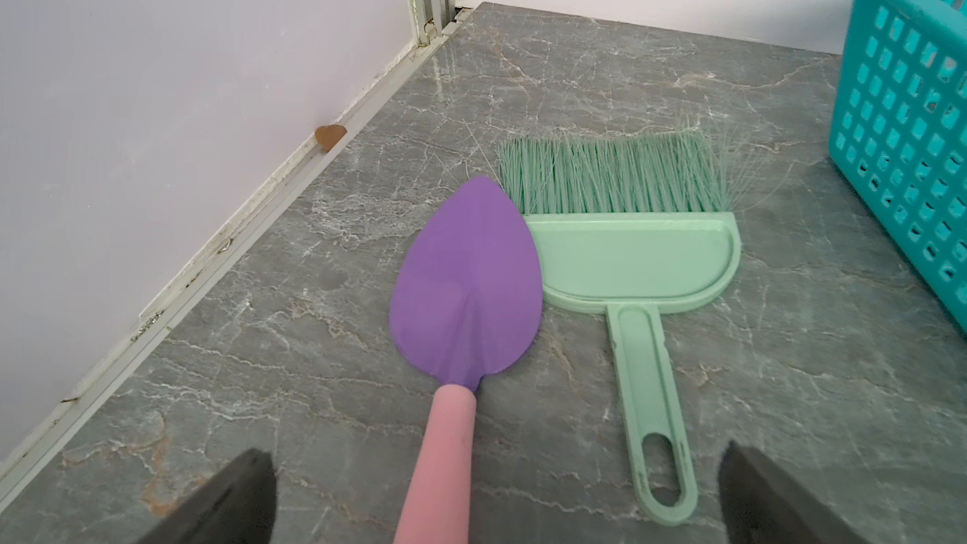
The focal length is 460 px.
**Question:** With respect to the gripper, is the purple trowel @ column 466, row 280 located on the left or on the right?
**Answer:** left

**Question:** How far to go forward till I'm level with the purple trowel @ column 466, row 280, in cm? Just the number.
**Answer:** 12.5

